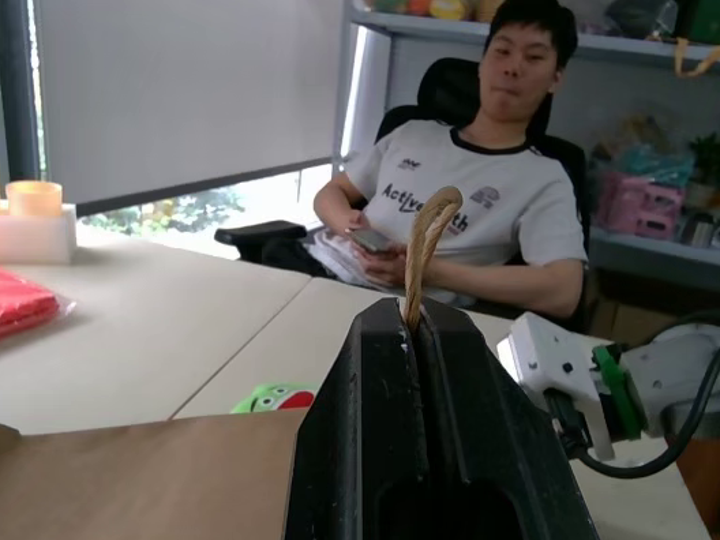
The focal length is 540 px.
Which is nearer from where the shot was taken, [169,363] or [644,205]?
[169,363]

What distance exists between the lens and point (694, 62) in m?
1.266

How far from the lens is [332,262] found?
41.76 inches

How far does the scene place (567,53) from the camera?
0.948 metres

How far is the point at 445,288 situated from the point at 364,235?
18.9 centimetres

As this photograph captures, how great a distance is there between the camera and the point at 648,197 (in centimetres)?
139.6

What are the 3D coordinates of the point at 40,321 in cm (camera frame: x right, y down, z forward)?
(-29.9, 4.8, 48.9)

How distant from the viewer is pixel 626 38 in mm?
1282

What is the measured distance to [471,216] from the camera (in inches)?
39.20

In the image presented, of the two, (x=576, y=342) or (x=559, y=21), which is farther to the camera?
(x=559, y=21)

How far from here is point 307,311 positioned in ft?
2.010

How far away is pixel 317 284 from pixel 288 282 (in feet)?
0.124

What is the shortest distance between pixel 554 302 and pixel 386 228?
13.33 inches

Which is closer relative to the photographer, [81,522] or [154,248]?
[81,522]

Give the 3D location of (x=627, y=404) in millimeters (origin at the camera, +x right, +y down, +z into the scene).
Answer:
(150, 75, 298)

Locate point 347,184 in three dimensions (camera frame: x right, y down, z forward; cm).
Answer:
(-2.8, -18.2, 114.7)

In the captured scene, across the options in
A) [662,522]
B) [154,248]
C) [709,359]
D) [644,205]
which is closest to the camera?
[709,359]

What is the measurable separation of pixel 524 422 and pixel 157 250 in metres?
0.737

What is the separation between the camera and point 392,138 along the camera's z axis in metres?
1.098

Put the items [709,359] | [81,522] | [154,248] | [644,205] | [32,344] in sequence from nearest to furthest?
[81,522], [709,359], [32,344], [154,248], [644,205]

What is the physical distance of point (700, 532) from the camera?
36.8cm

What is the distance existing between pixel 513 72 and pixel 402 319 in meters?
0.952

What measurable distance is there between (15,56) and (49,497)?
954 millimetres
